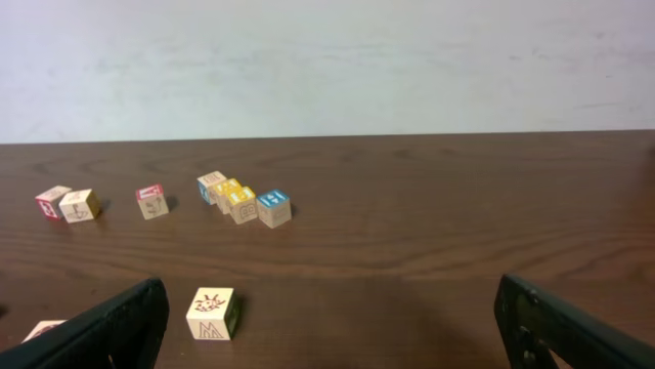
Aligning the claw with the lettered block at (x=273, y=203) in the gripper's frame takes 2.3 inches to the left and 4.2 inches down.
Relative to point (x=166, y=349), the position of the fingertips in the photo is higher.
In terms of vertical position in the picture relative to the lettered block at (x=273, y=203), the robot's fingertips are further down.
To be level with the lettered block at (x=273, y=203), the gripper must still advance 10.4 inches.
